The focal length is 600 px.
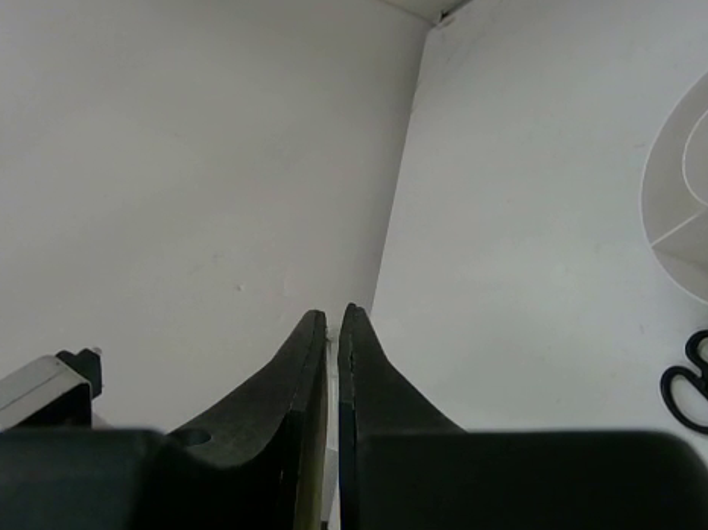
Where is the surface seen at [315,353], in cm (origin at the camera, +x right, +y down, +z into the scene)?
(-0.7, 1.6, 11.1)

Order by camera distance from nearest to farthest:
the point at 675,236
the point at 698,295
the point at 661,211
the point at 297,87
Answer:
the point at 698,295 → the point at 675,236 → the point at 661,211 → the point at 297,87

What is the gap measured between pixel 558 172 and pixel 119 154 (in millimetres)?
507

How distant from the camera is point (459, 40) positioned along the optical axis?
30.48 inches

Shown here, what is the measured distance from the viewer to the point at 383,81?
87.3cm

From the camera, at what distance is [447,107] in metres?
0.759

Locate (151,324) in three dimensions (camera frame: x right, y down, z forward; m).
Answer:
(-0.244, 0.071, 0.727)

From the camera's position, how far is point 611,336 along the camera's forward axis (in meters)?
0.450

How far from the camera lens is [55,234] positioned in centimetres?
69.1

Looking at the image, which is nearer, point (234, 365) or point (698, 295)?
point (698, 295)

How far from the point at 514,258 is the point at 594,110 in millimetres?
153

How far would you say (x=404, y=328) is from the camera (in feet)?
2.355

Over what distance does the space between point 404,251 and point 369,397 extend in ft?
2.225

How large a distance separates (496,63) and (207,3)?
0.386 meters

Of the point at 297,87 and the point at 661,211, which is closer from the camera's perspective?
the point at 661,211

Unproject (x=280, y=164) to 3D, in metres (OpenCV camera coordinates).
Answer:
(-0.099, -0.135, 0.804)

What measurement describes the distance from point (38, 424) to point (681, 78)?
18.77 inches

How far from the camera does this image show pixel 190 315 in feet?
2.448

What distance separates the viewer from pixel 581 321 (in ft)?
1.577

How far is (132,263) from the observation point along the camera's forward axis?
723 mm

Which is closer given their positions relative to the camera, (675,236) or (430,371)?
(675,236)

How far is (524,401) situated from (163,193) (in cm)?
48.9

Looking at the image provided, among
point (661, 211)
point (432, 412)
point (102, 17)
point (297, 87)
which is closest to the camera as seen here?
point (432, 412)
